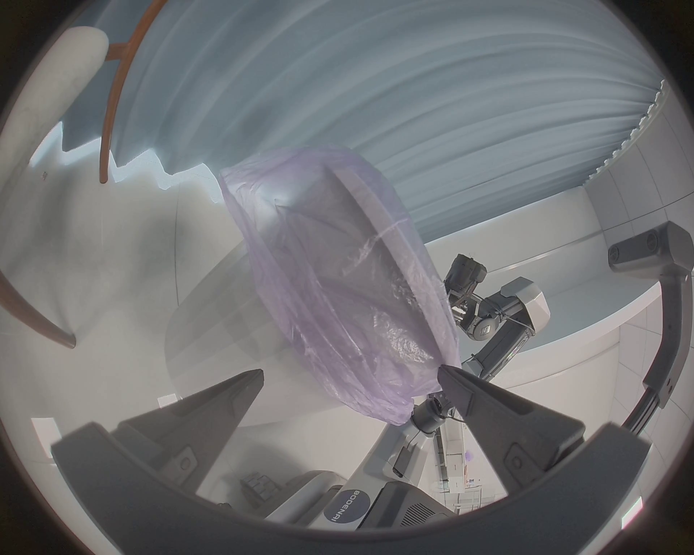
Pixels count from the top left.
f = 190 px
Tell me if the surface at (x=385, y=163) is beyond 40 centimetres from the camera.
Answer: Yes
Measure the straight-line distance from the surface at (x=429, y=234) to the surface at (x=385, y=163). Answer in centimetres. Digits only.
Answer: 124
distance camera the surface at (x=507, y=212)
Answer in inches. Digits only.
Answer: 61
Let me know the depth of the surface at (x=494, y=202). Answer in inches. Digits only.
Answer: 49
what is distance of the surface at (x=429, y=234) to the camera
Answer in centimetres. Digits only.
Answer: 174
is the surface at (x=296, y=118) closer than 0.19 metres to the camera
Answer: No
